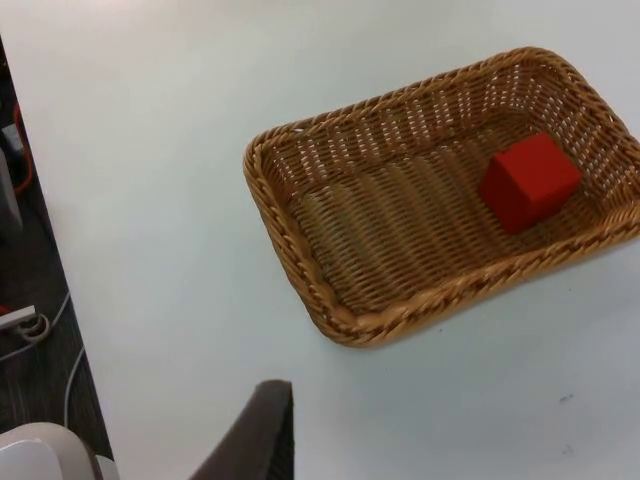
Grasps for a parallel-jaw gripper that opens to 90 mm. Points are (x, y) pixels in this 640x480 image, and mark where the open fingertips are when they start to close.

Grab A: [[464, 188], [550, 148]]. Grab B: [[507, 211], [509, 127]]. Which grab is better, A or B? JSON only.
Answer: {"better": "A", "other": "finger_hits_object"}

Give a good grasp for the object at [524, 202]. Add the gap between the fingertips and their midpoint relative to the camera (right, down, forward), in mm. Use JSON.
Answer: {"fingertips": [[479, 165], [574, 211]], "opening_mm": 82, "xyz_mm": [166, -56, 492]}

